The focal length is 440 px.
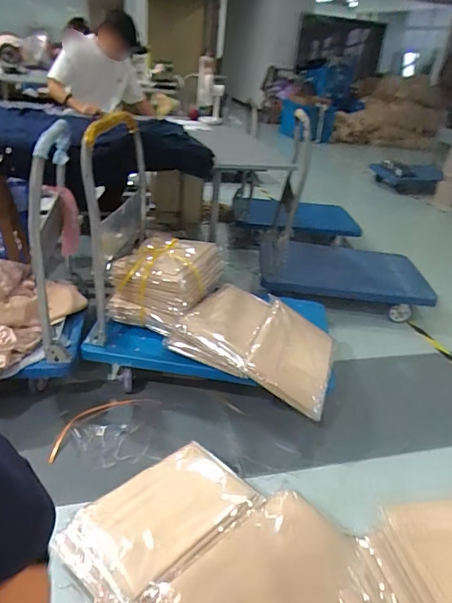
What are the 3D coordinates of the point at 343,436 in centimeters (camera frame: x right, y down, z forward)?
(41.6, 48.2, 157.5)

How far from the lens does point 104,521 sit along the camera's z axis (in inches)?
39.77

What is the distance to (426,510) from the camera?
2.203 ft

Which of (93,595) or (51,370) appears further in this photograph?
(51,370)

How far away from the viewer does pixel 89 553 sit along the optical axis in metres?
0.989

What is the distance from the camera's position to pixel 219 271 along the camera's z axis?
1714mm

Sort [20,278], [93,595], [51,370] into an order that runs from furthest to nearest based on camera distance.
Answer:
[20,278] > [51,370] > [93,595]

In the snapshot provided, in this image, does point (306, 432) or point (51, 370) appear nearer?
point (51, 370)

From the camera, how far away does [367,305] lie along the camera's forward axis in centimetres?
212.2

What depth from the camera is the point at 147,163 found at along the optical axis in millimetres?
1624

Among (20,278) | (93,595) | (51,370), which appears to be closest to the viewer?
(93,595)

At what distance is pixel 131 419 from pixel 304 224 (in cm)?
172.9

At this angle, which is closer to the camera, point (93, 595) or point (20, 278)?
point (93, 595)

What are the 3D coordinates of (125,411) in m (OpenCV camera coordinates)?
(-0.338, 0.369, 1.481)

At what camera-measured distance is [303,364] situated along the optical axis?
4.664 ft

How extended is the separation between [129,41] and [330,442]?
187.3cm

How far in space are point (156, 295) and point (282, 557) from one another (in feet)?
2.798

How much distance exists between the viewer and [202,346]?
1.424 metres

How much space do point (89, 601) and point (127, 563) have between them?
104 mm

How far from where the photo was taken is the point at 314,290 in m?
2.087

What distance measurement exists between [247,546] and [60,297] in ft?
3.192

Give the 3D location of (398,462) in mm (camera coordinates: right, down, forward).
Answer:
(541, 503, 1386)

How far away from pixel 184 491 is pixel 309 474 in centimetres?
47.1
